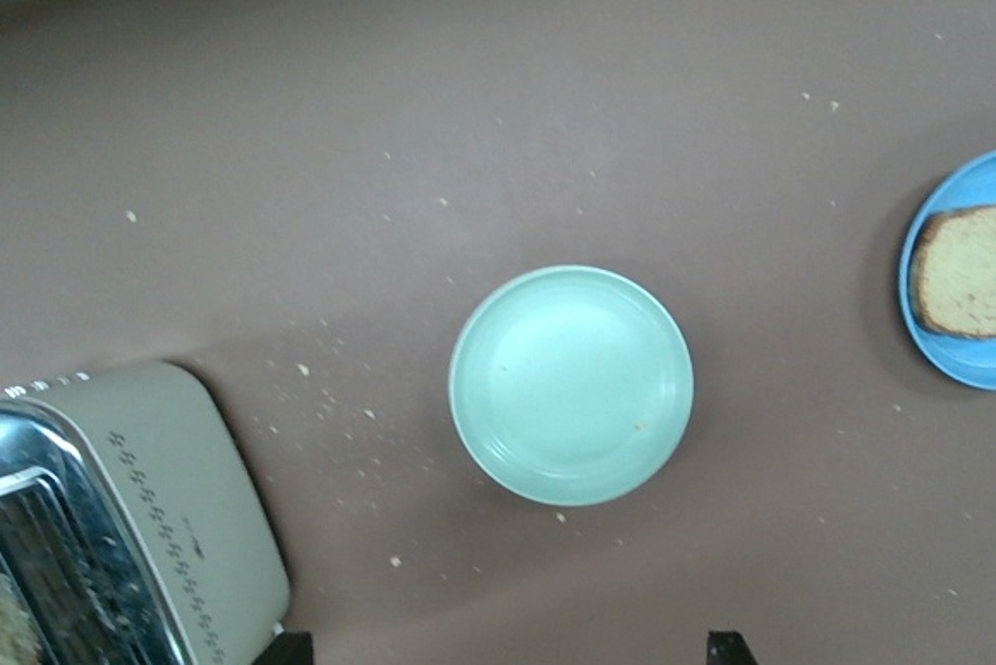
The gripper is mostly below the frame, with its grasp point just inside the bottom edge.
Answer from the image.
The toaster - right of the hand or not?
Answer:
Nope
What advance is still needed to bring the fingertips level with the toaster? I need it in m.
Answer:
0.227 m
